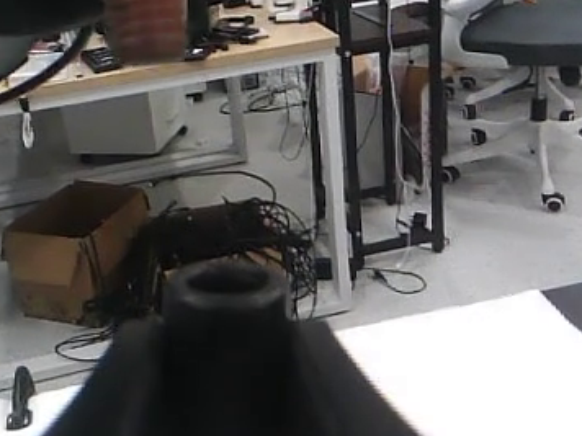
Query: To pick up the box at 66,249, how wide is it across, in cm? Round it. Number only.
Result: 46
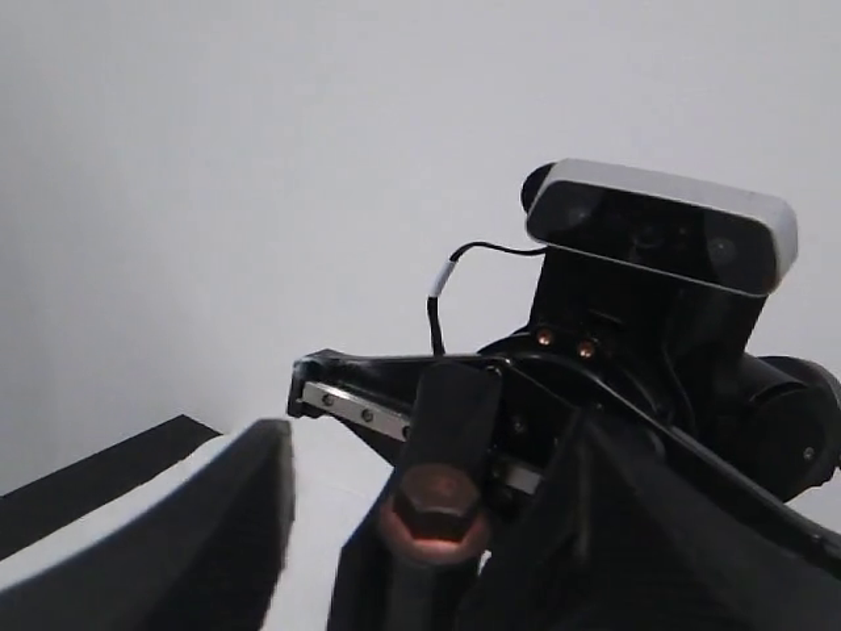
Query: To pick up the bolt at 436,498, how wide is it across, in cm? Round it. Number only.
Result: 2
